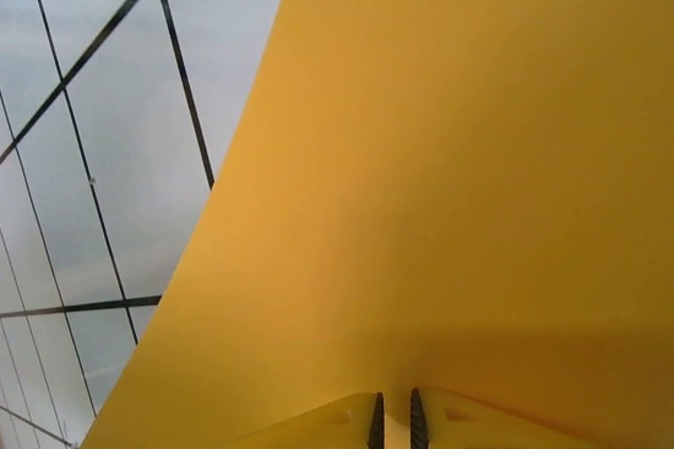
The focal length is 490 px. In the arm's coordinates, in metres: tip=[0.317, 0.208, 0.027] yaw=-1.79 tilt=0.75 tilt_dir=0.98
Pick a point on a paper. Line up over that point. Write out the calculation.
Paper: at (487, 158)
Going straight down, the gripper lands at: (413, 406)
Gap right in the picture: about 0.016 m
Gap up in the picture: about 0.050 m
Picture right, in the arm's axes = (cos(yaw), sin(yaw)) = (cos(-1.79), sin(-1.79)) = (-0.217, -0.976)
Picture up, in the arm's axes = (-sin(yaw), cos(yaw)) = (0.976, -0.217)
Move = gap right * picture right + gap up * picture up = 0.016 * (-0.217, -0.976) + 0.050 * (0.976, -0.217) = (0.045, -0.026) m
New position = tip + move = (0.317, 0.208) + (0.045, -0.026) = (0.362, 0.182) m
Distance to move = sqrt(0.045^2 + (-0.026)^2) = 0.052 m
Lined up before the move (within 0.02 m)? 0.052 >= 0.02, so no
